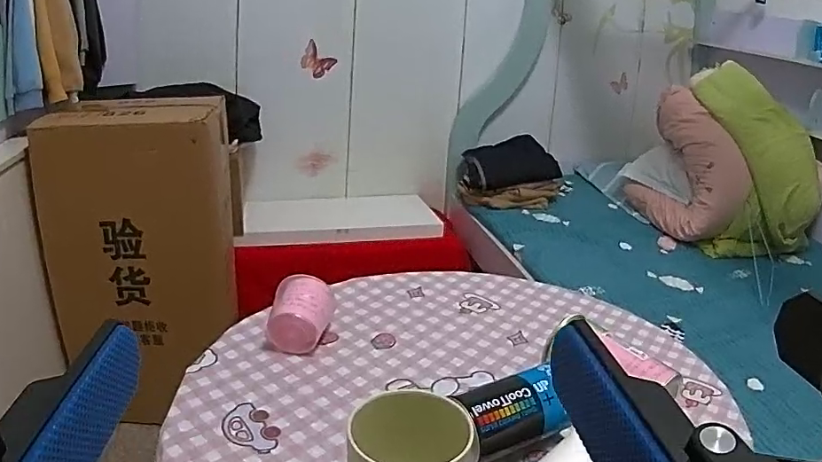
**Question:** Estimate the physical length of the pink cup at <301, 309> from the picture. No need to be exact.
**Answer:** 3 inches

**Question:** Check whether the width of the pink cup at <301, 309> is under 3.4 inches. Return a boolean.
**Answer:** true

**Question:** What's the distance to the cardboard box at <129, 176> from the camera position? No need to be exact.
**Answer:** 44 inches

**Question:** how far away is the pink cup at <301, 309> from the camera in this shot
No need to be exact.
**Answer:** 22 inches

